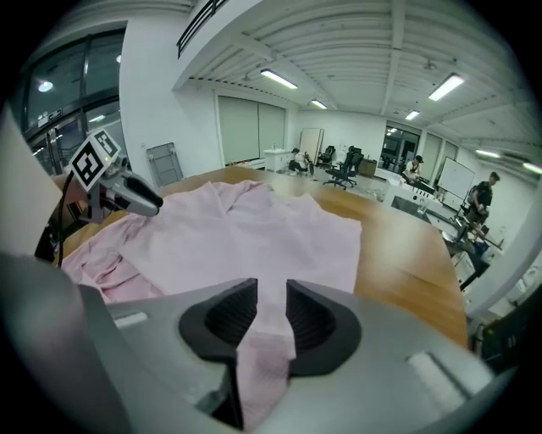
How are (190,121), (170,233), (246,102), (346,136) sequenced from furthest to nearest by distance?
(346,136) > (246,102) > (190,121) > (170,233)

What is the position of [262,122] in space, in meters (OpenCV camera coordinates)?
(-0.355, -3.622, 4.233)

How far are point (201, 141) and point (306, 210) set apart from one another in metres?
3.749

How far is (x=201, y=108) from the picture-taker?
2405mm

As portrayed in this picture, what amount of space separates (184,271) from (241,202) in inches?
8.44

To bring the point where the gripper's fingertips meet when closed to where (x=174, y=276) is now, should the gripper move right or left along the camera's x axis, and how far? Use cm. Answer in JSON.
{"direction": "left", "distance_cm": 11.2}

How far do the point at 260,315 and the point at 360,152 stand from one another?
4.151 meters

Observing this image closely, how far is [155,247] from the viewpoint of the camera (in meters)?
0.165

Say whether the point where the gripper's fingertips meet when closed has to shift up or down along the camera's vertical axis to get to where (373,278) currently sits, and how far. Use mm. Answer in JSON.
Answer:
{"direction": "down", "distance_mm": 34}

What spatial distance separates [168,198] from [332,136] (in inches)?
259.39

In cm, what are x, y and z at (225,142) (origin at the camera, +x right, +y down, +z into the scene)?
(-143.3, -228.4, 348.3)

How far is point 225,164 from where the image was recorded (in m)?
3.776

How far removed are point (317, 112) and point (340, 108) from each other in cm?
110.8

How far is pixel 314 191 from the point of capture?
1.285 ft

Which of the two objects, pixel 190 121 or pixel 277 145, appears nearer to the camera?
pixel 190 121

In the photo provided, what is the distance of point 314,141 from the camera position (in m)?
5.313

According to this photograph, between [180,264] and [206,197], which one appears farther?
[206,197]

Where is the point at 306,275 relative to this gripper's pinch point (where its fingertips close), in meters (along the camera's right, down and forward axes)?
(0.049, 0.020, 0.042)

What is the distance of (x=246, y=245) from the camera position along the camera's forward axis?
19.3cm

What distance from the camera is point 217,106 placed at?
2.639 meters

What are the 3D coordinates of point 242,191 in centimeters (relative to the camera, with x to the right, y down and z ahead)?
(-8.6, -7.2, 36.0)

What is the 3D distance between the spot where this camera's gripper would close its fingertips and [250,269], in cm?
5.6

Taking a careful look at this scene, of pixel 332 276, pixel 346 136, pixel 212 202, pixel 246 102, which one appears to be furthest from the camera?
pixel 346 136

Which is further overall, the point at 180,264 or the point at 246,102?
the point at 246,102

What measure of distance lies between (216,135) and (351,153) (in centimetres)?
364.9

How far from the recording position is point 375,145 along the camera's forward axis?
403.2 centimetres
